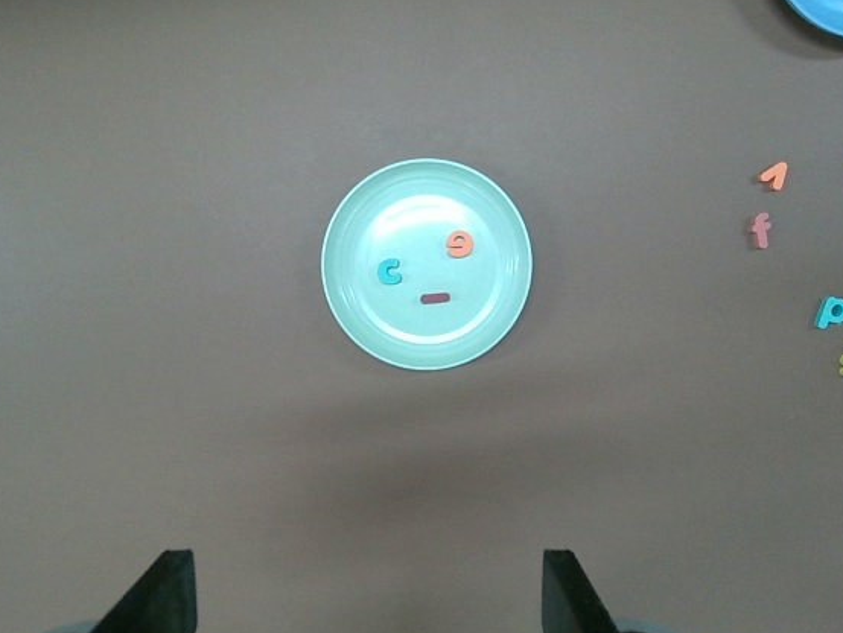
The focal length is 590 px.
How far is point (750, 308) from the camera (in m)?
0.572
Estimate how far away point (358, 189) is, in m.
0.545
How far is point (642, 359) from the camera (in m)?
0.583
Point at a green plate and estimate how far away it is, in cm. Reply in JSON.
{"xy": [425, 248], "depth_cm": 57.1}
